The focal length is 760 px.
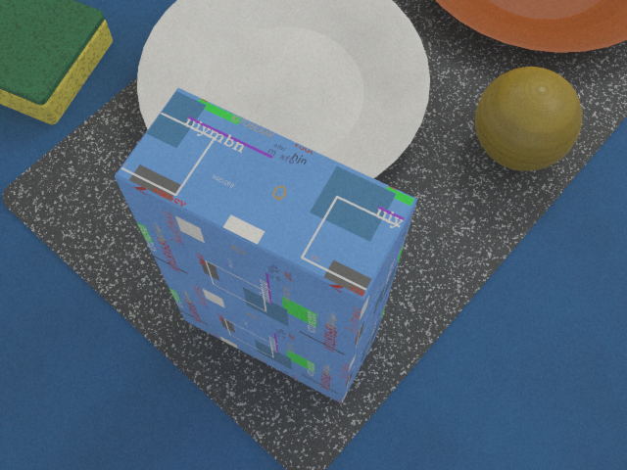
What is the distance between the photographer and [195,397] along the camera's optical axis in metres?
0.385

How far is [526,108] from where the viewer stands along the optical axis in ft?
1.283

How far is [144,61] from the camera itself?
440mm

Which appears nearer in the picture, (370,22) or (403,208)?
(403,208)

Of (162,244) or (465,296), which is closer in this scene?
(162,244)

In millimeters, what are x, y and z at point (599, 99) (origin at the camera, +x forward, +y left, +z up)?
(458, -172, 82)

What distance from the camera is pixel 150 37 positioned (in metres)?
0.447

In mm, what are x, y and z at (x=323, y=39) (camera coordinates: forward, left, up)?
(469, -6, 121)

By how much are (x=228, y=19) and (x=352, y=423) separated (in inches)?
10.00

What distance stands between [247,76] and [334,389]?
20.0 cm

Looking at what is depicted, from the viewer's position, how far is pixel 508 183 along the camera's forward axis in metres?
0.434

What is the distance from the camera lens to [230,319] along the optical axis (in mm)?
345

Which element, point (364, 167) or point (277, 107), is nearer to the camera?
point (364, 167)

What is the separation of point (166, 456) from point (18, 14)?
0.270 metres

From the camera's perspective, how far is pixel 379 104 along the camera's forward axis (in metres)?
0.445

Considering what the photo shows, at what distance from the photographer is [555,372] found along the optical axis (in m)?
0.392

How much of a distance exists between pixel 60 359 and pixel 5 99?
160 mm

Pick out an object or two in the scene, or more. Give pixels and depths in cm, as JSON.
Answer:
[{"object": "plate", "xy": [297, 71], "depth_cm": 45.9}]
